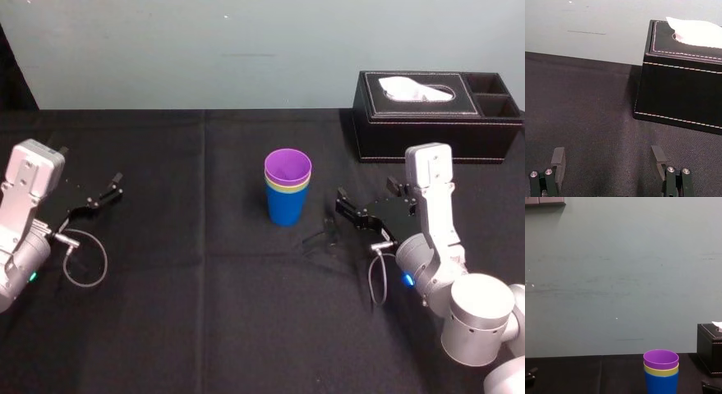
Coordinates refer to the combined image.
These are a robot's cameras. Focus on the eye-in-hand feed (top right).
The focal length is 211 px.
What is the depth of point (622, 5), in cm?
58.9
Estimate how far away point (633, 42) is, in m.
0.643
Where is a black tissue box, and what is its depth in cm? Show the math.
Pixel: (701, 94)
Endpoints: (696, 130), (712, 48)
Apparent span = √((712 − 696)² + (130 − 48)²) = 84 px
True span ≈ 10.2 cm
Distance = focal length × true span ÷ apparent span = 211 × 10.2 ÷ 84 = 25.6 cm
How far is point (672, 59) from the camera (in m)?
0.220
